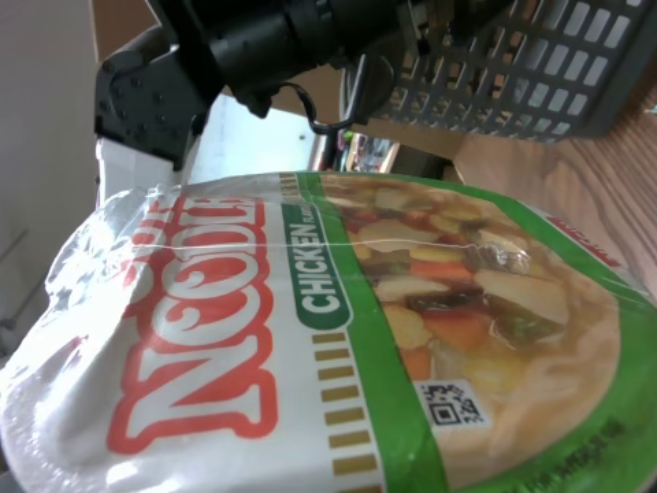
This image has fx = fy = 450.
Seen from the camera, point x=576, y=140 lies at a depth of 51.4 centimetres.
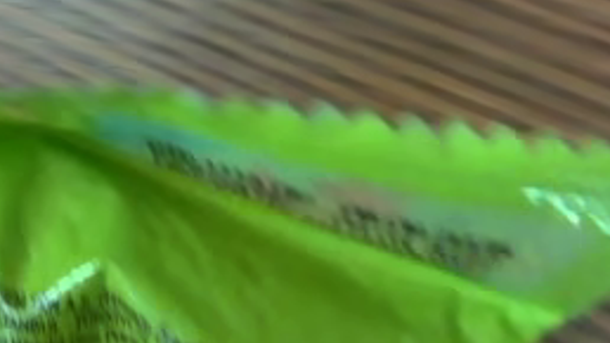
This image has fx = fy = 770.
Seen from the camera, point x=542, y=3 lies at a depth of 8.5 centimetres.
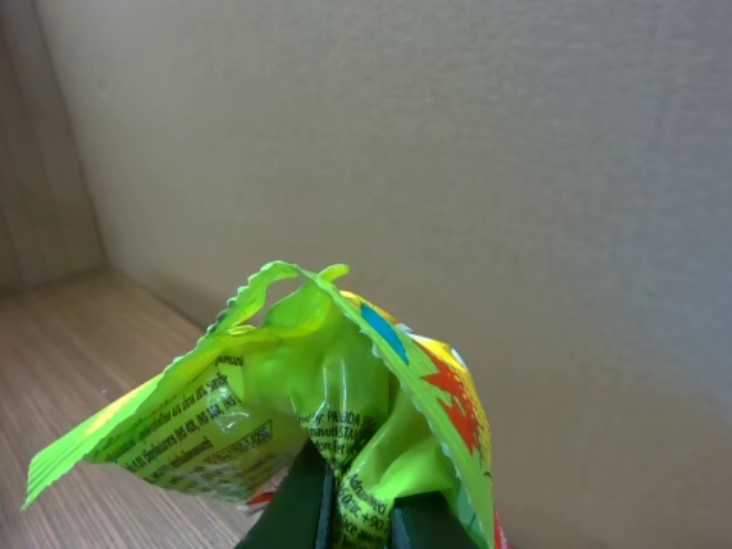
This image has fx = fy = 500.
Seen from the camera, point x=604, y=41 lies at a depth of 15.9 centimetres.
